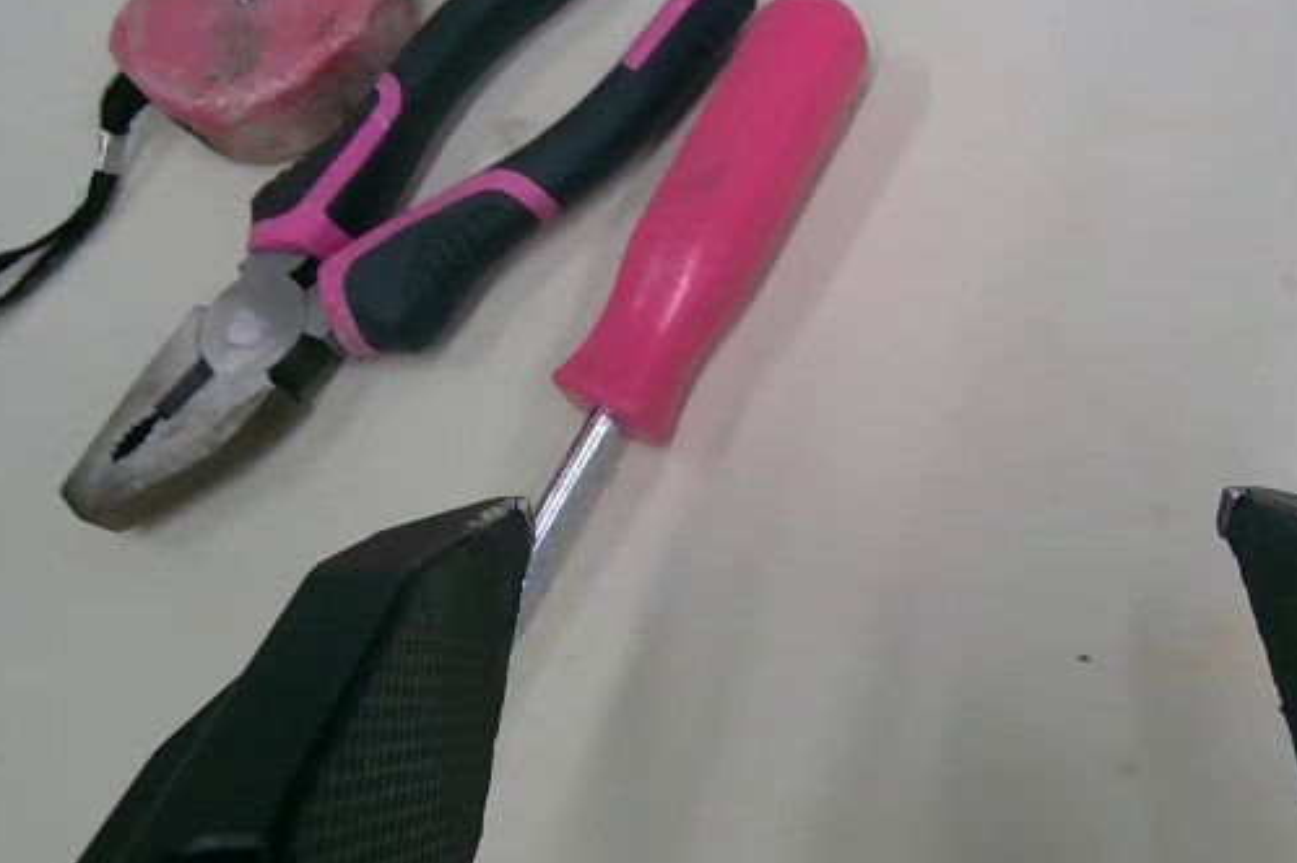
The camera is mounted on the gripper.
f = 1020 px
object width the pink handle seen at (713, 224) (cm): 2.1
depth at the pink handle seen at (713, 224) (cm): 16.2
